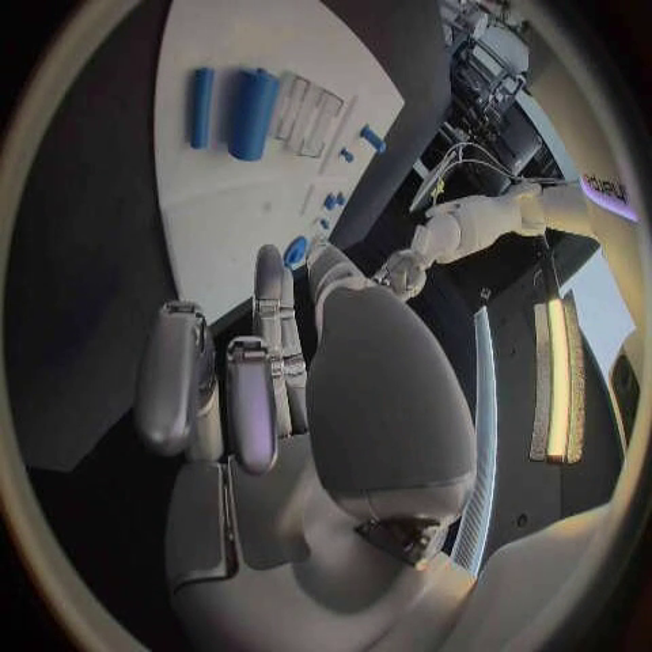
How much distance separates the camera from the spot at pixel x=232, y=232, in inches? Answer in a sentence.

The depth of the spot at pixel x=232, y=232 is 8.0 inches.

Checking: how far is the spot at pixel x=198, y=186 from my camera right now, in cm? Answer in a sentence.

Looking through the camera, the spot at pixel x=198, y=186 is about 12.8 centimeters away.

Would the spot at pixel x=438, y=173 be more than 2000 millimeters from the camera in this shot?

no

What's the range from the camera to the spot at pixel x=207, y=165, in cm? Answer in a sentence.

Measured from the camera, the spot at pixel x=207, y=165 is 12.0 centimeters away.

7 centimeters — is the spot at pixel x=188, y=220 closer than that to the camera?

no

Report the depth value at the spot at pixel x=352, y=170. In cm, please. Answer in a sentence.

The camera is separated from the spot at pixel x=352, y=170 by 30.9 centimeters.

